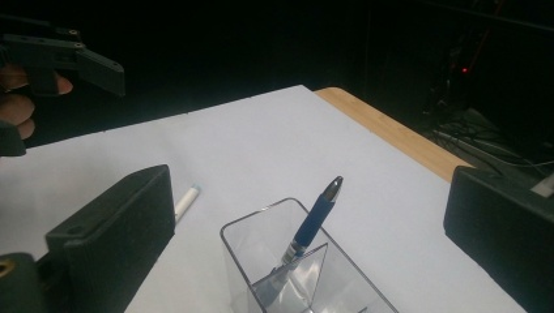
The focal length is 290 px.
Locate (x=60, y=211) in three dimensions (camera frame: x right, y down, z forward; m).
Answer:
(-0.242, 0.062, 0.315)

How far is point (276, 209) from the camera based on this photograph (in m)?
0.208

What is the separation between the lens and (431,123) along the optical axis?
1.712 meters

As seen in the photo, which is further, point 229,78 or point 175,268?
point 229,78

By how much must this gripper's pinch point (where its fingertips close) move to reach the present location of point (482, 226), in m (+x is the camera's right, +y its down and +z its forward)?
(0.047, 0.012, -0.036)

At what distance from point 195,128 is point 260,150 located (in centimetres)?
12.0

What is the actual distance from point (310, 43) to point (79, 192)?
1.038 metres

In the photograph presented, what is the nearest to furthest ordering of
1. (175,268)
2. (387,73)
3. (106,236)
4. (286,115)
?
(106,236) → (175,268) → (286,115) → (387,73)

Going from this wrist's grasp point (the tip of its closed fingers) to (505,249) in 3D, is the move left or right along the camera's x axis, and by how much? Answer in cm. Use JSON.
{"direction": "right", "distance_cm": 4.8}

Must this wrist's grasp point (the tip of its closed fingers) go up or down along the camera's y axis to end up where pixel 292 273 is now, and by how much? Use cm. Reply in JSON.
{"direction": "down", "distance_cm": 7.3}

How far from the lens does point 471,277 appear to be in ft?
0.911

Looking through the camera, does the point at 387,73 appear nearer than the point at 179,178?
No

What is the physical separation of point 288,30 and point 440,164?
80.7 cm

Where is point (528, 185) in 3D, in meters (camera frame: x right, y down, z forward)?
(1.246, 0.147, 1.397)

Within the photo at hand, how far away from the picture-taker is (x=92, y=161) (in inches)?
15.13

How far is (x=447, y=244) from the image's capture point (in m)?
0.306

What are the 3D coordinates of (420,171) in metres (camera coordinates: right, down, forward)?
(0.202, 0.022, 0.400)

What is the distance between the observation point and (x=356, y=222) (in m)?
0.326

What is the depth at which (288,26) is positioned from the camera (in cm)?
104.6

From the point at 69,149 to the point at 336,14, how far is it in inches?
43.95

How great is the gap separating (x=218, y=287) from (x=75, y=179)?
9.49 inches

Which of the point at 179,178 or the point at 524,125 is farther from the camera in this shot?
the point at 524,125

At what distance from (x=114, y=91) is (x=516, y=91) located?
73.87 inches

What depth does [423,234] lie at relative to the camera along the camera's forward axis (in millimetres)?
316

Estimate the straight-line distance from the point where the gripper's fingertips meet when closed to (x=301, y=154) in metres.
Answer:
0.309

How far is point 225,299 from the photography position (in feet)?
0.823

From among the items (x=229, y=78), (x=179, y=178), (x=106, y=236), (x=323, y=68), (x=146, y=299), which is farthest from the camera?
(x=323, y=68)
